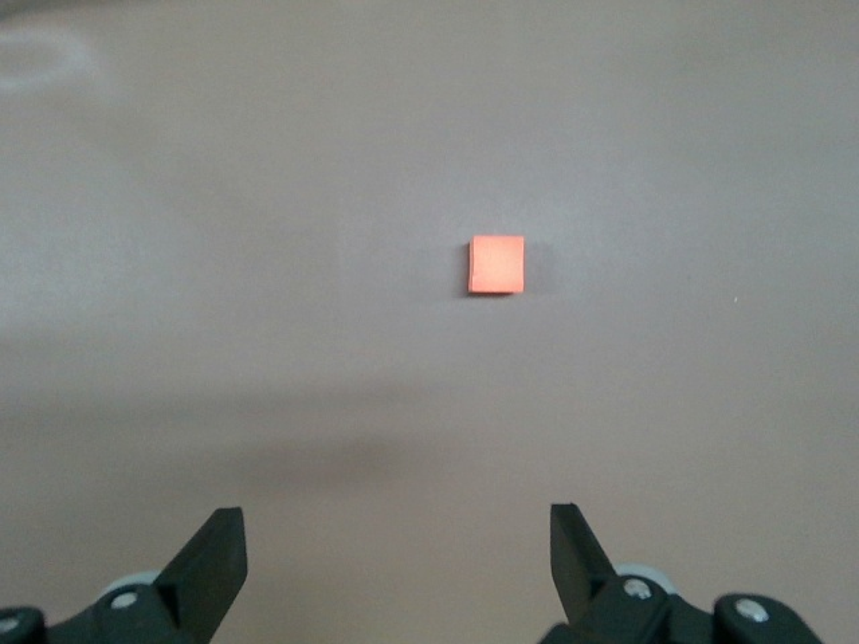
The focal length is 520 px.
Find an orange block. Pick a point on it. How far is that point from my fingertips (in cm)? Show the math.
Where the fingertips would meet: pixel (398, 513), depth ≈ 16.4 cm
Orange block: pixel (497, 271), depth ≈ 60.9 cm
Ahead = object depth − fingertip depth = 60.9 − 16.4 = 44.5 cm
Right of the fingertips ≈ 8.6 cm
Down from the fingertips ≈ -12.1 cm
Distance = √(ahead² + right² + down²) = √(44.5² + 8.6² + (-12.1)²) = 46.9 cm
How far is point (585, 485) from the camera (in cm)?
66.9
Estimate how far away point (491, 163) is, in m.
0.651
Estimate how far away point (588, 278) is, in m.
0.657
